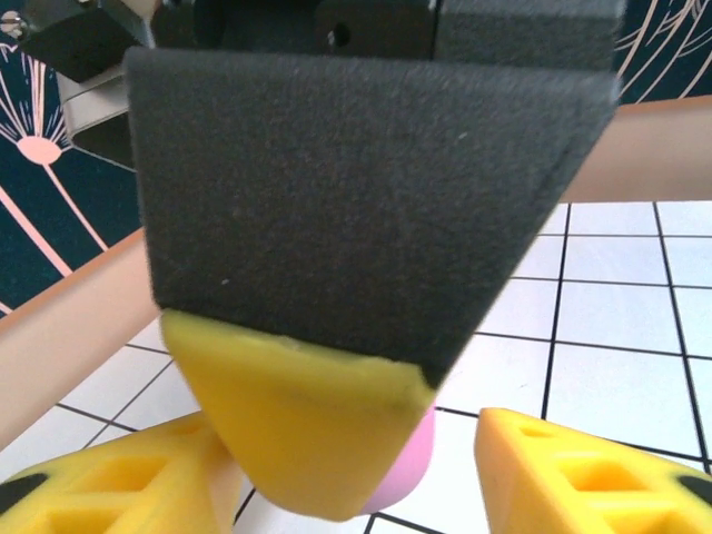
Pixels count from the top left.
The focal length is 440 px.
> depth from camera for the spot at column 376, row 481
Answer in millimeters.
69mm
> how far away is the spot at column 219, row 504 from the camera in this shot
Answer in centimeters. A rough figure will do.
8cm
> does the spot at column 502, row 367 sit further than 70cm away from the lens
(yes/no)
no
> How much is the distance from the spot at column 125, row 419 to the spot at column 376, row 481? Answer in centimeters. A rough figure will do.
46cm
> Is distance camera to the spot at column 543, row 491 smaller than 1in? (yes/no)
no
